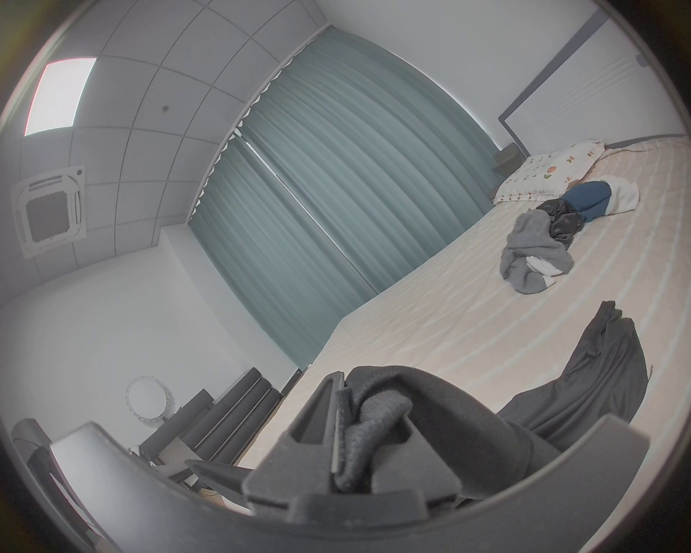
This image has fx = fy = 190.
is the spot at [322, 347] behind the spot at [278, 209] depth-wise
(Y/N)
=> Y
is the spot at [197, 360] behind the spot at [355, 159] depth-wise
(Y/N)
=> Y
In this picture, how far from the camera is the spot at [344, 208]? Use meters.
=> approximately 1.63 m
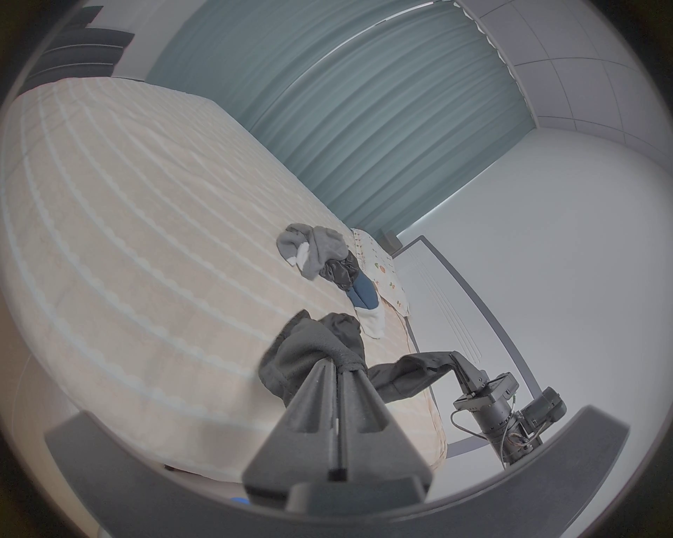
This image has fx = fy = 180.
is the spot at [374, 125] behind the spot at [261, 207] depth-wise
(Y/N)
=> Y
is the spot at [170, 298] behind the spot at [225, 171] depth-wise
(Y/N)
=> N
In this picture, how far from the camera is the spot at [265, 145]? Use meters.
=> approximately 1.33 m
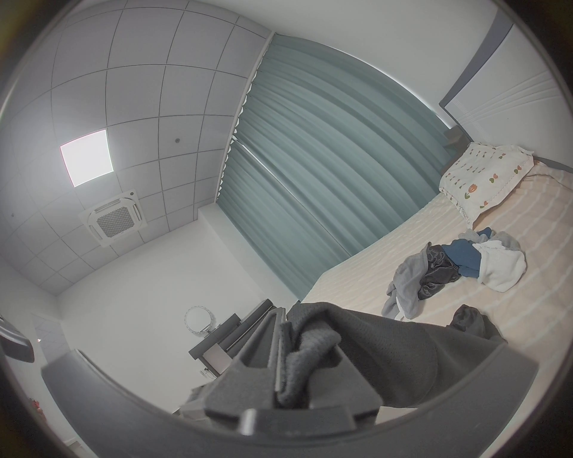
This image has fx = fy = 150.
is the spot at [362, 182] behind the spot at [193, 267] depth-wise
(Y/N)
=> N
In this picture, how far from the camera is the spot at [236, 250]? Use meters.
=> approximately 3.00 m
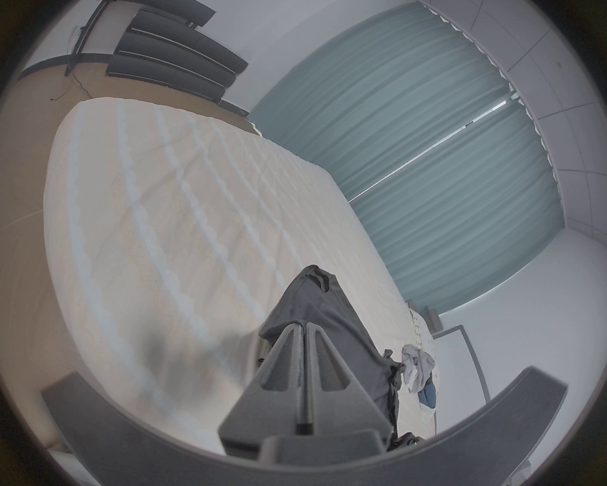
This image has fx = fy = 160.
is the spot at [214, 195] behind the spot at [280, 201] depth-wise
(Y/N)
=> N
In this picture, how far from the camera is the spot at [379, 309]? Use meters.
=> approximately 0.61 m
